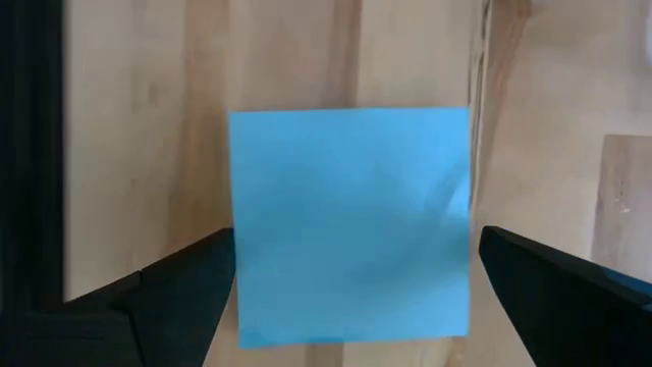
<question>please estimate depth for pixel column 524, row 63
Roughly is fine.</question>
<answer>114 mm</answer>
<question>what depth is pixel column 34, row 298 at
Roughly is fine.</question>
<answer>109 mm</answer>
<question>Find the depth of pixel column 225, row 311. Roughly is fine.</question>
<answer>114 mm</answer>
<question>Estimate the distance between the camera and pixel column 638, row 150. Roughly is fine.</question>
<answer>118 mm</answer>
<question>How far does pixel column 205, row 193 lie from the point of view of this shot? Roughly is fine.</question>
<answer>112 mm</answer>
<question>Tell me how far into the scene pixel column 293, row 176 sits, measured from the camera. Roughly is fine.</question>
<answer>102 mm</answer>
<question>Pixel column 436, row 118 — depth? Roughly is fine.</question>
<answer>102 mm</answer>
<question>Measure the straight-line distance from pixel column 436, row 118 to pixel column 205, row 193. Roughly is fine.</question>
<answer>79 mm</answer>
